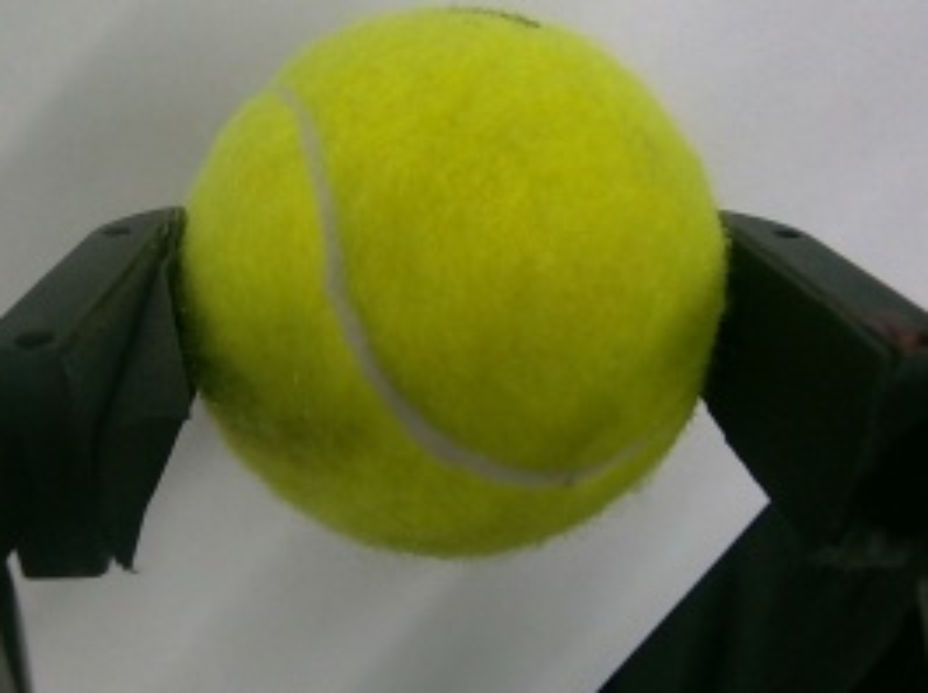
Query: teleop here, will the yellow-green tennis ball fit between the pads at 4 cm open?
Result: No.
Query: Tell me the distance from the camera to the yellow-green tennis ball. Use centimetres.
Result: It's about 6.5 cm away.
